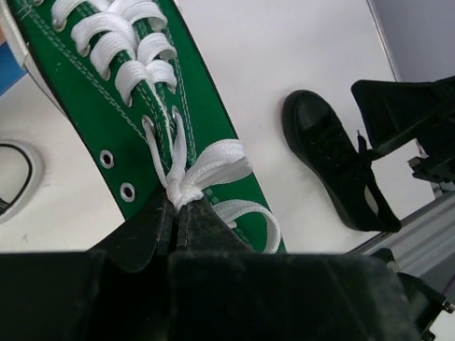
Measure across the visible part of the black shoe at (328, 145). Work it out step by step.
Real span ≈ 25.4 cm
Endpoints: (291, 93), (391, 231)
Span in pixels = √((391 - 291)² + (231 - 93)²) = 170 px
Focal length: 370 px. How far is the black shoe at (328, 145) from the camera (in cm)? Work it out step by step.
Depth = focal length · real span / span in pixels = 370 · 25.4 / 170 = 55.3 cm
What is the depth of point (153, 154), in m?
0.13
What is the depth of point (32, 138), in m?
0.45
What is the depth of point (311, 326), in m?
0.03
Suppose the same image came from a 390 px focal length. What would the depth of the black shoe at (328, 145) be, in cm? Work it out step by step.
Depth = focal length · real span / span in pixels = 390 · 25.4 / 170 = 58.3 cm
